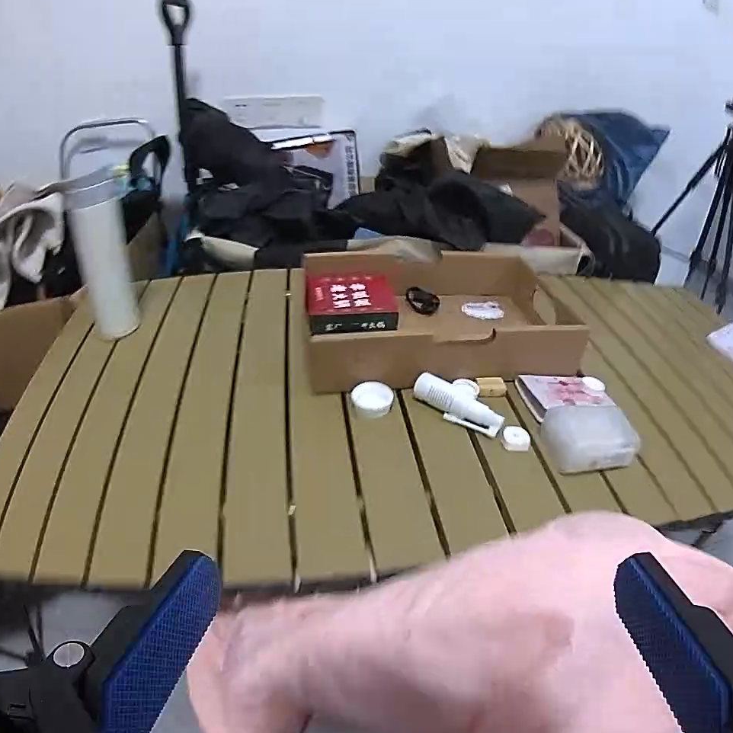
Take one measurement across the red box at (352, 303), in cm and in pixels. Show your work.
Real size ≈ 11.0 cm
Opposite edges: (306, 305), (398, 303)
Apparent size = sqrt((398 - 306)^2 + (305 - 303)^2) = 92 px
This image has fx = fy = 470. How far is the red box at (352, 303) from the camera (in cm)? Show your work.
Depth = focal length * real size / apparent size = 470 * 11.0 / 92 = 56.2 cm
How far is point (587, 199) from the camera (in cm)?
107.0
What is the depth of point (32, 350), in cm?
58.2
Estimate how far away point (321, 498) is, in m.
0.377
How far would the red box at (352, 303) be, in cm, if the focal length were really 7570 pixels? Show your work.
Depth = focal length * real size / apparent size = 7570 * 11.0 / 92 = 905.1 cm
